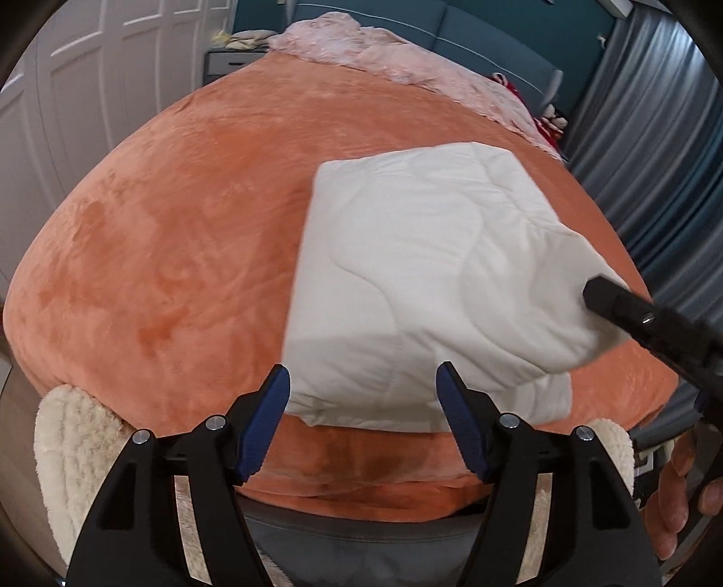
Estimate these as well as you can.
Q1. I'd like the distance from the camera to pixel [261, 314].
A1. Around 24.3 cm.

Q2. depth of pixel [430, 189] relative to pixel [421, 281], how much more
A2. Around 4.7 cm.

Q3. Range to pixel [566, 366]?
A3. Around 13.2 cm.

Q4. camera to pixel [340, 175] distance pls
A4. Around 25.2 cm.

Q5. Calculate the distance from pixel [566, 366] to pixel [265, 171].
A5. Around 42.2 cm.

